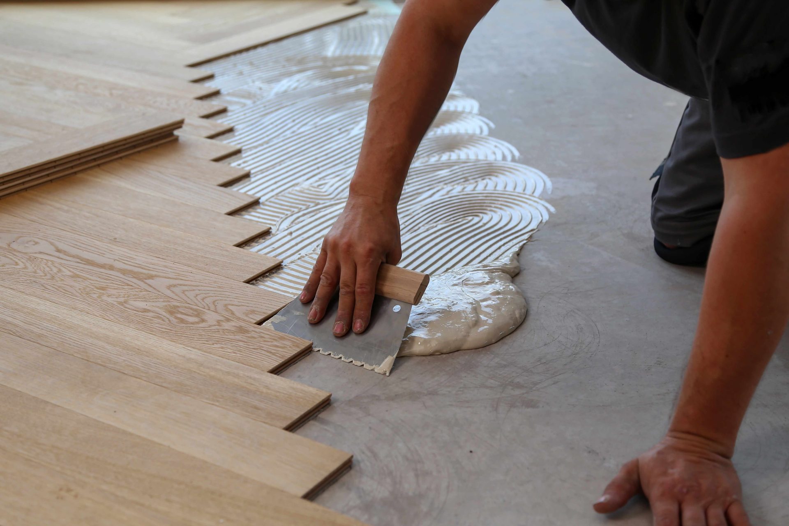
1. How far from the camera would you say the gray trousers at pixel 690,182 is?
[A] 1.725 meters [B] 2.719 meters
[A] 1.725 meters
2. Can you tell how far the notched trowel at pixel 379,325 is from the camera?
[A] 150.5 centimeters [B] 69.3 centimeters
[A] 150.5 centimeters
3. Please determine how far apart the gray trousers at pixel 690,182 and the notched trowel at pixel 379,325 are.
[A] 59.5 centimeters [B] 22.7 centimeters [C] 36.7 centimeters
[A] 59.5 centimeters
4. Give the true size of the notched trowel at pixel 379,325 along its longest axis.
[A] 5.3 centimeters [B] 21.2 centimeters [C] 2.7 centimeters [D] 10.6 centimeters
[B] 21.2 centimeters
